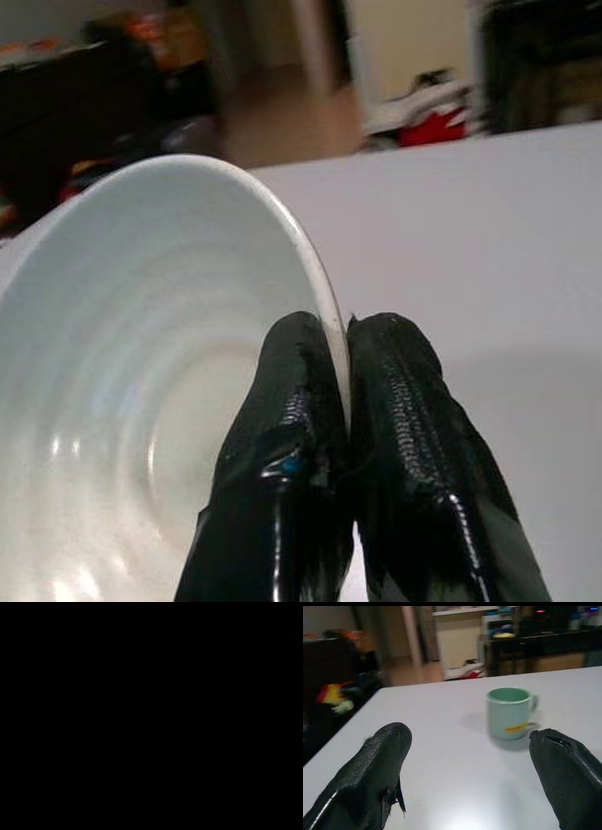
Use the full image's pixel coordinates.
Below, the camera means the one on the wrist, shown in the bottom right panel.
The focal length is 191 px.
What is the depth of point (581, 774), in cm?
6.5
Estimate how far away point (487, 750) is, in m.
0.341
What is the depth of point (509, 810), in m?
0.232
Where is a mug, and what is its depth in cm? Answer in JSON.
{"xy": [508, 713], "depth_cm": 31.8}
